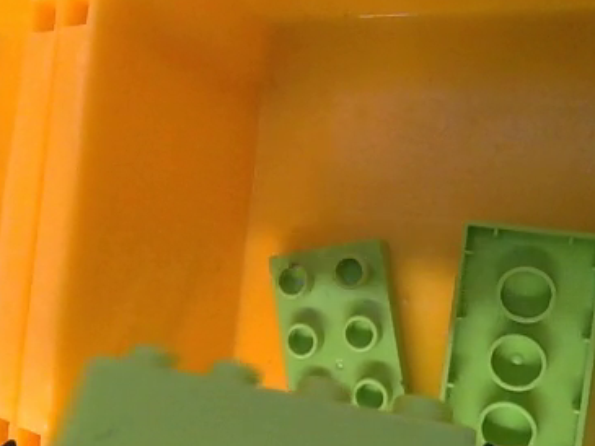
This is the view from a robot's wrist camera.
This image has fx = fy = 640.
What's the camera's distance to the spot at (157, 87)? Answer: 14.4 centimeters
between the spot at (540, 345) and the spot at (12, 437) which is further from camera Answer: The spot at (540, 345)
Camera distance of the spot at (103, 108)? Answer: 12.8 centimeters
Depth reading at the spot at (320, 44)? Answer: 18.8 centimeters
